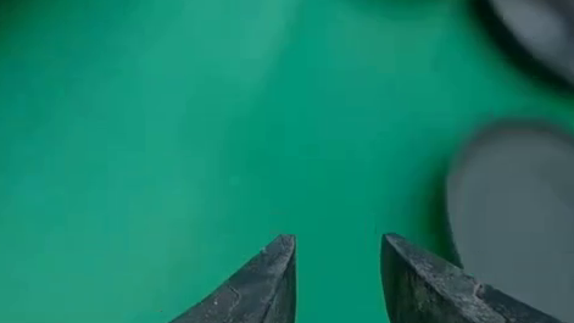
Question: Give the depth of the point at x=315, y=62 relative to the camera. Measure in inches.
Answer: Maybe 11.2 in.

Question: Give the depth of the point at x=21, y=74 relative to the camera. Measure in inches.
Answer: Maybe 8.4 in.

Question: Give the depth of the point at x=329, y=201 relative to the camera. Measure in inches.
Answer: Maybe 9.2 in.

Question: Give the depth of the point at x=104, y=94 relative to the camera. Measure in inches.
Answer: Maybe 8.7 in.

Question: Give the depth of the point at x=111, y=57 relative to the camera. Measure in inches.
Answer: Maybe 9.2 in.

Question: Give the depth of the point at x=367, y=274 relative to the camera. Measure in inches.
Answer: Maybe 8.6 in.

